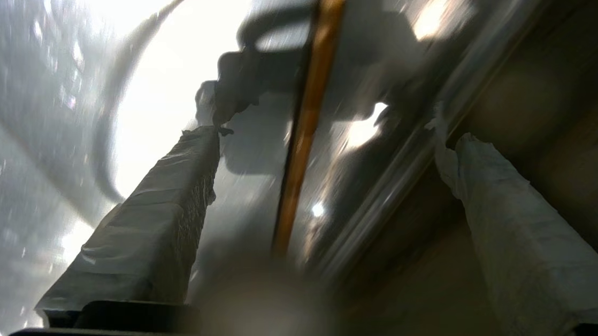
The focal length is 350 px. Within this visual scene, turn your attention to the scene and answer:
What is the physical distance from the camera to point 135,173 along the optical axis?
16.3 cm

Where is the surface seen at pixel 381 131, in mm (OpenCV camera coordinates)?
(39, -17, 161)

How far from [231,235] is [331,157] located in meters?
0.069

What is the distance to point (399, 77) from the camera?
0.487 ft

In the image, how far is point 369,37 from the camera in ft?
0.460

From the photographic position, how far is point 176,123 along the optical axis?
15.3cm

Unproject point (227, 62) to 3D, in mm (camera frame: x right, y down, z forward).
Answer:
(-30, -43, 142)

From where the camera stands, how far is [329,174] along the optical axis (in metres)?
0.171

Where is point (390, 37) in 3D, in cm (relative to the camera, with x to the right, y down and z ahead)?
(3.7, -5.3, 14.0)

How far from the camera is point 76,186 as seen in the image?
16.2 cm

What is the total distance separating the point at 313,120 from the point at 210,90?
4.7 cm

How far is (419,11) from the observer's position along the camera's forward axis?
13.5 centimetres

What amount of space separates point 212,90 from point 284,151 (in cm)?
4.3

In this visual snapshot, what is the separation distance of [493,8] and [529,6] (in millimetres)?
12

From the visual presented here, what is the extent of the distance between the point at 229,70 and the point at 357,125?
0.202 ft

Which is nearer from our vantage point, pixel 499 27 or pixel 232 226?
pixel 499 27

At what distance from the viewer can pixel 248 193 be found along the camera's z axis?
6.81 inches

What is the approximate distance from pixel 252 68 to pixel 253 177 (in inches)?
2.09

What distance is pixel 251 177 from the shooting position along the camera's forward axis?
0.169 metres
